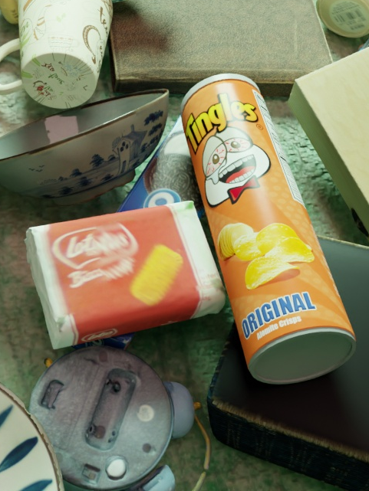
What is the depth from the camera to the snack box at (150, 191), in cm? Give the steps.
Opposite edges: (179, 118), (100, 343)
True size across the view ≈ 18.0 cm
Size in pixels = √((179 - 100)² + (343 - 118)²) = 238 px
Focal length ≈ 700 px
Distance = focal length × true size / size in pixels = 700 × 18.0 / 238 = 52.9 cm
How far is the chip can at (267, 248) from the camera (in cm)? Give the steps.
Opposite edges: (220, 74), (306, 381)
True size across the view ≈ 20.7 cm
Size in pixels = √((306 - 220)² + (381 - 74)²) = 319 px
Distance = focal length × true size / size in pixels = 700 × 20.7 / 319 = 45.4 cm
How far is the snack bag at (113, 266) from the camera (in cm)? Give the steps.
Opposite edges: (37, 289), (210, 250)
True size across the view ≈ 11.4 cm
Size in pixels = √((210 - 37)² + (289 - 250)²) = 177 px
Distance = focal length × true size / size in pixels = 700 × 11.4 / 177 = 45.1 cm
